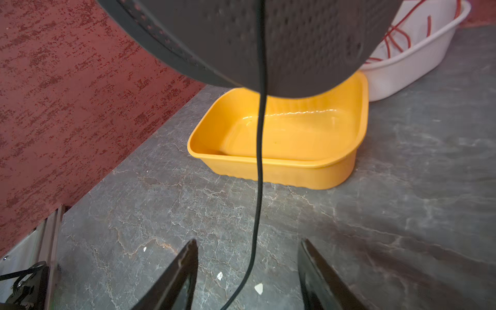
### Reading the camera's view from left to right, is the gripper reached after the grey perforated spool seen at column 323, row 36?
no

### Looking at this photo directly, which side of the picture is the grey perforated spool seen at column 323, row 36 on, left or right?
right

